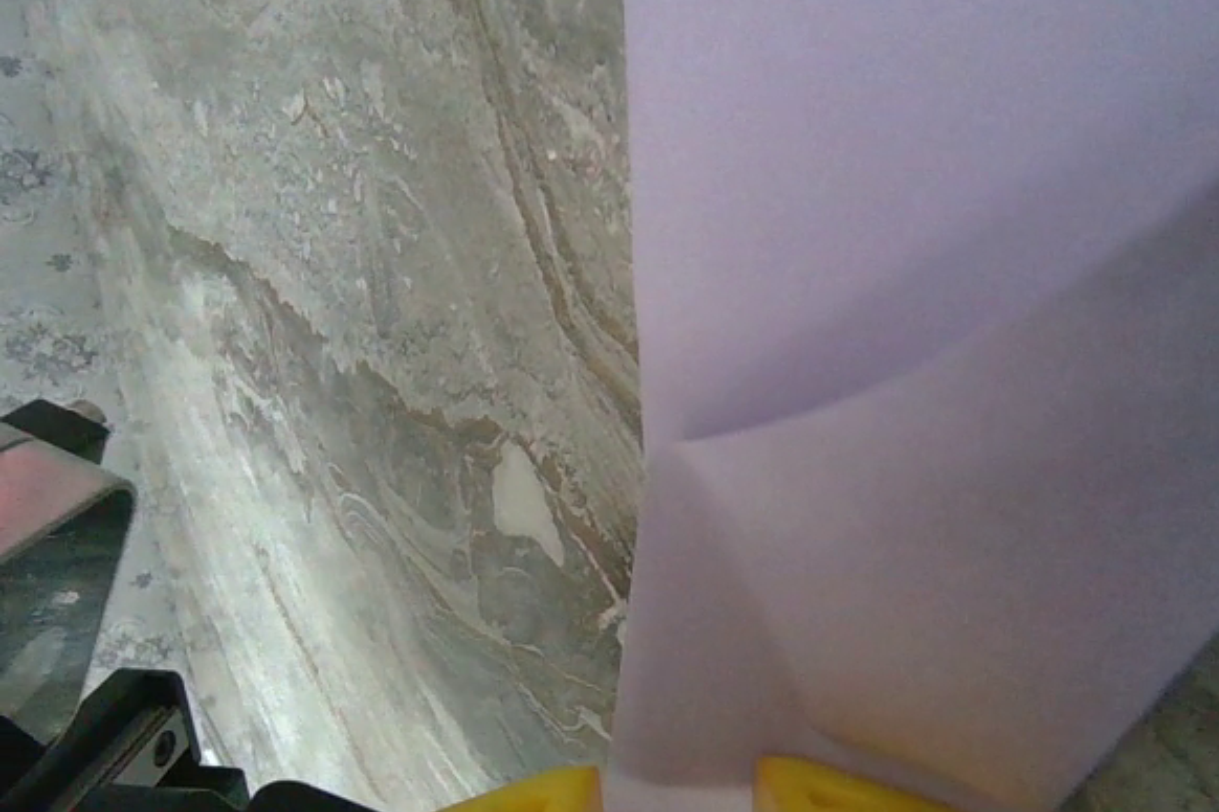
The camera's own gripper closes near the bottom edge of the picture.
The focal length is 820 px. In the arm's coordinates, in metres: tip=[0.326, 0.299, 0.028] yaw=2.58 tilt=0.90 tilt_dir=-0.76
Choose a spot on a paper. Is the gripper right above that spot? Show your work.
Paper: at (985, 254)
Where the gripper would land: (733, 772)
Offset right in the image: about 0.027 m
Offset up in the image: about 0.059 m
Image right, in the arm's axes = (cos(yaw), sin(yaw)) = (cos(2.58), sin(2.58)) = (-0.846, 0.533)
Image up, in the arm's axes = (-sin(yaw), cos(yaw)) = (-0.533, -0.846)
Move = offset right * image right + offset up * image up = 0.027 * (-0.846, 0.533) + 0.059 * (-0.533, -0.846) = (-0.054, -0.036) m
New position = tip + move = (0.326, 0.299) + (-0.054, -0.036) = (0.272, 0.263) m
Distance to move = sqrt((-0.054)^2 + (-0.036)^2) = 0.065 m
Lined up (within 0.02 m)? 0.065 >= 0.02, so no
